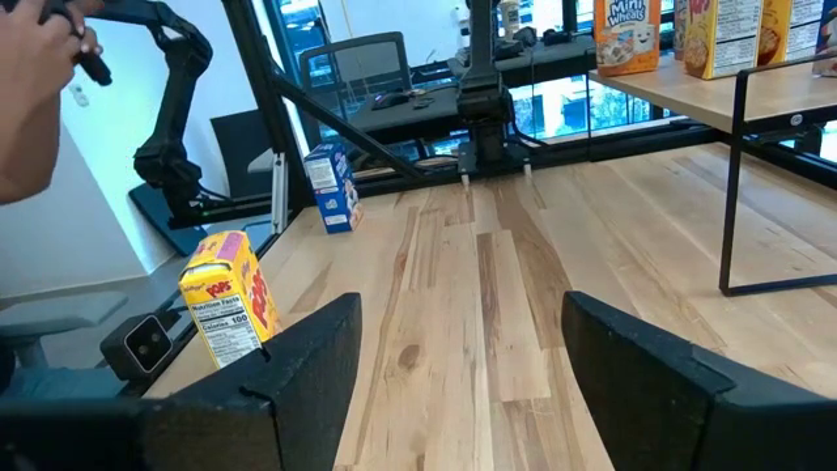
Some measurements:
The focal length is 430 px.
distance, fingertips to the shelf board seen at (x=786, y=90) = 39 cm.
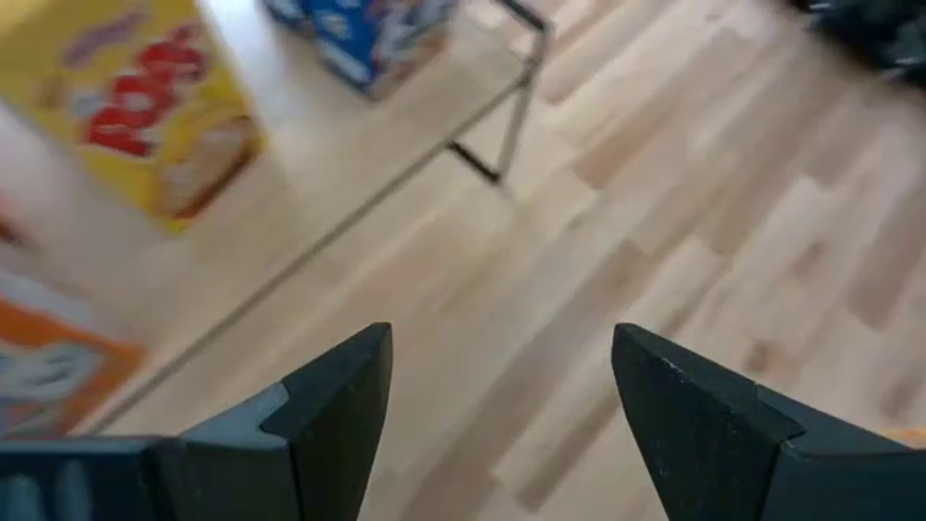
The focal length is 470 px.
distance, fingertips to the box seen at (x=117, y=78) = 17 cm.
